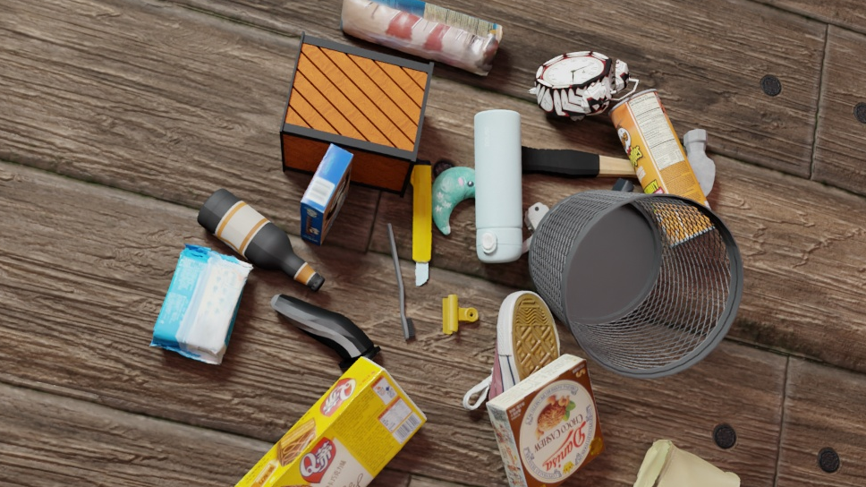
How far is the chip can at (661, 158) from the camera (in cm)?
117.0
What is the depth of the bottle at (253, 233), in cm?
109.3
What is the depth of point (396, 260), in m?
1.133
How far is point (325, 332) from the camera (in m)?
1.064
